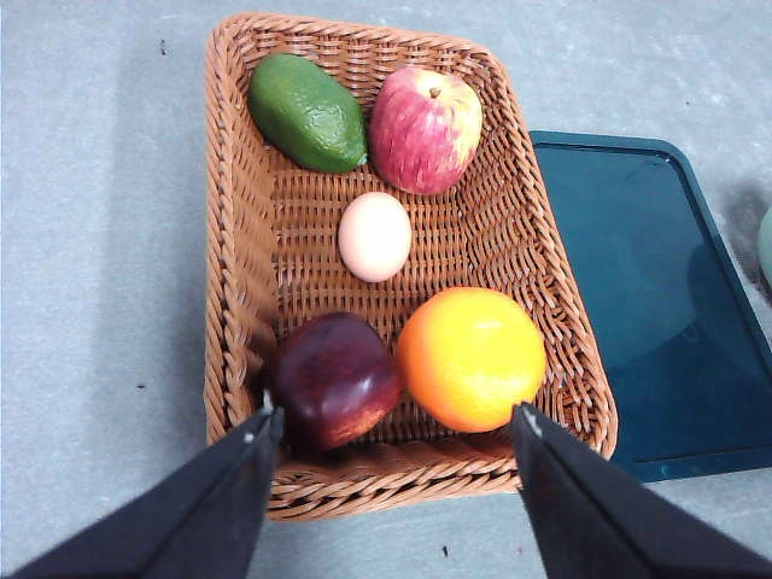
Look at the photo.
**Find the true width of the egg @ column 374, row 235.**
That'd be about 43 millimeters.

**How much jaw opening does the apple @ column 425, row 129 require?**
69 millimeters wide.

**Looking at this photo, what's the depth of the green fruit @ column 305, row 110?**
Looks like 323 millimeters.

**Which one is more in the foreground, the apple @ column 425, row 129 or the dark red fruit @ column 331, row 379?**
The dark red fruit is closer to the camera.

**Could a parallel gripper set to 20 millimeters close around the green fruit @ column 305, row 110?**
no

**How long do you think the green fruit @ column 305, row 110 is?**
It comes to about 84 millimeters.

